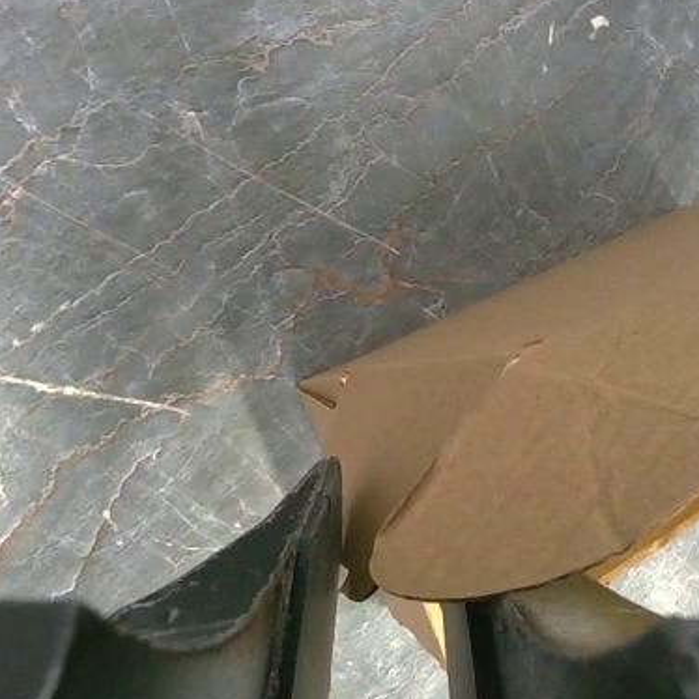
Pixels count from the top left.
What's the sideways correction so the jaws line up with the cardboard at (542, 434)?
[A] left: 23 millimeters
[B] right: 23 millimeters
B
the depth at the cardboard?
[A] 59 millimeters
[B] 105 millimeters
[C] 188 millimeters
B
